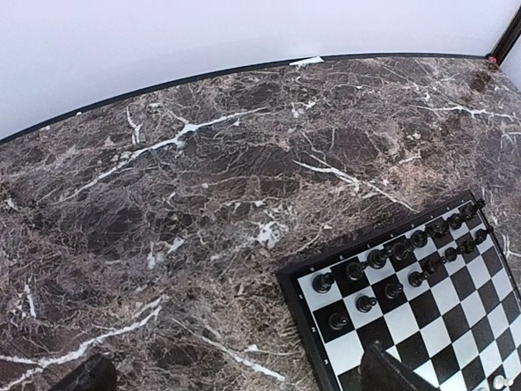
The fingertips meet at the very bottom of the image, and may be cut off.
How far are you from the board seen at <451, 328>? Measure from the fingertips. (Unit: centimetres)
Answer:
27.1 cm.
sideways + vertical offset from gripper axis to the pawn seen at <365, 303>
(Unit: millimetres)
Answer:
115 mm to the right, 84 mm down.
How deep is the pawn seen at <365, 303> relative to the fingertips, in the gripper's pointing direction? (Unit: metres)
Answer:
0.126 m.
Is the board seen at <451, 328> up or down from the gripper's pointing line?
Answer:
Down.
